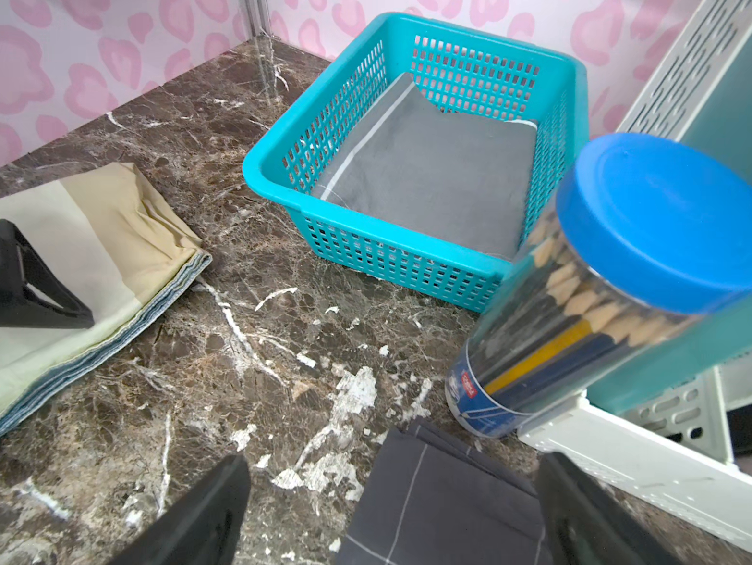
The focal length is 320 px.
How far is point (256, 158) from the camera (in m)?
0.249
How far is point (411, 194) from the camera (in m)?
0.352
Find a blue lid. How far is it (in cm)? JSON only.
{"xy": [670, 219], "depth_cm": 10.1}
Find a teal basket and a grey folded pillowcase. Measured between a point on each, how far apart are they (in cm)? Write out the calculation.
Teal basket: at (381, 255), depth ~ 27.3 cm
Grey folded pillowcase: at (436, 175), depth ~ 37.1 cm
Difference across the image ~ 11.3 cm
Depth difference = 37.1 - 27.3 = 9.8 cm
Total distance = sqrt(difference across the image**2 + depth difference**2) = sqrt(11.3**2 + 9.8**2) = 15.0 cm
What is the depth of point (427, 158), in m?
0.388
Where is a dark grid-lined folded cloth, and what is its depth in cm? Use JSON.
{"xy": [431, 514], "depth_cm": 21.5}
